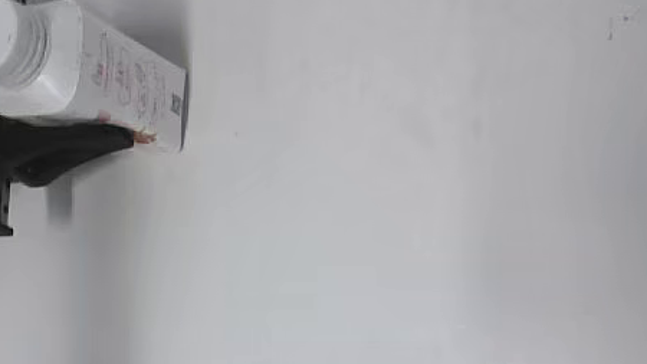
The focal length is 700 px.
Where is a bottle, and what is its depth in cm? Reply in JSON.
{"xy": [74, 59], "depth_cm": 33.7}
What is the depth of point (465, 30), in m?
0.361
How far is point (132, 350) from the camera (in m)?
0.442
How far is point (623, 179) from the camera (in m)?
0.329
